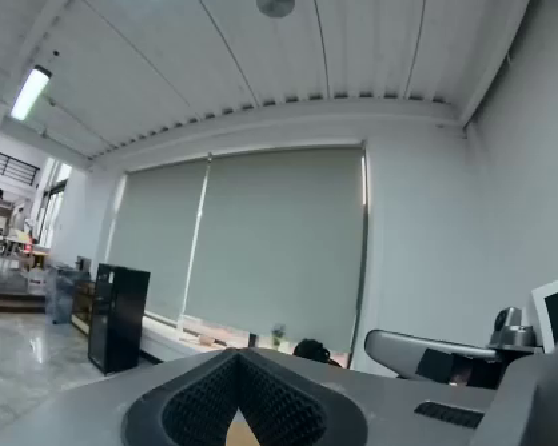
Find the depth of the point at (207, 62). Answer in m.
1.459 metres.
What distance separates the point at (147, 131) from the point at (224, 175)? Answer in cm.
136.9 centimetres.
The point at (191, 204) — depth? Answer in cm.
224.4 centimetres.
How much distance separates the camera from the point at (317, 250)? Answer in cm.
180.2 centimetres.
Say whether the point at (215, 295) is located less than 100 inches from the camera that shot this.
Yes.
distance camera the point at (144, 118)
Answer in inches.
80.5 inches.
